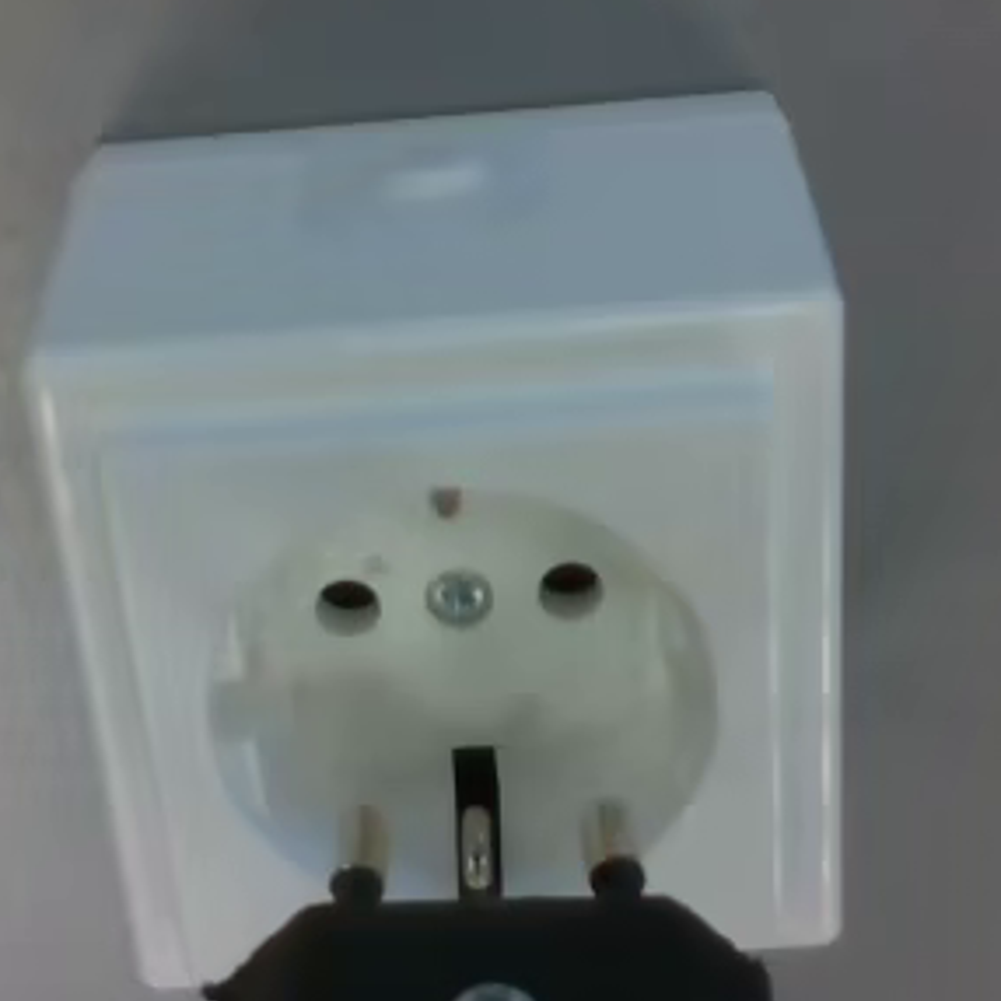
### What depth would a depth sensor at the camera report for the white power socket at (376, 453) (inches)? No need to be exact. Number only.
6

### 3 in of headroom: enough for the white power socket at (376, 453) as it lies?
yes

